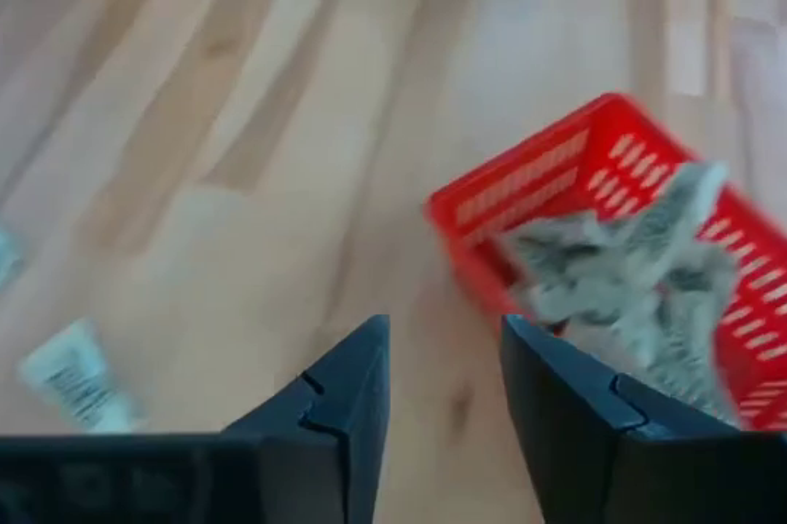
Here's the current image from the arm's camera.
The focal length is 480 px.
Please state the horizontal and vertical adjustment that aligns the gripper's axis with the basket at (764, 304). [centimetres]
14.1 cm to the right; 3.3 cm down.
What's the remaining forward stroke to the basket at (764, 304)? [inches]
Approx. 3.4 in.
